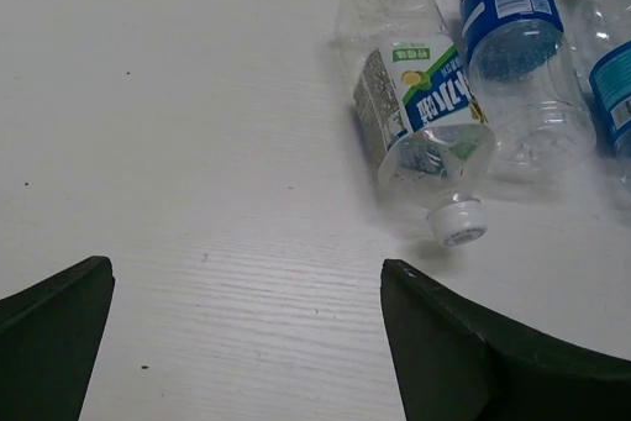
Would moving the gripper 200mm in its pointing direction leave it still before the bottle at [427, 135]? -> No
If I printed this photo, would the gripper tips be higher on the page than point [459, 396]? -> Yes.
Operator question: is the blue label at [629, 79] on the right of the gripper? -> Yes
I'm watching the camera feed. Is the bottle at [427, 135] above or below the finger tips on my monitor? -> The bottle at [427, 135] appears above the finger tips in the 2D image.
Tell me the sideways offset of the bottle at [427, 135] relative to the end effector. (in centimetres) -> Best guess: 10cm to the right.
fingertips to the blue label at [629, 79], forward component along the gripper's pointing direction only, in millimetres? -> Roughly 198mm ahead of the tips.
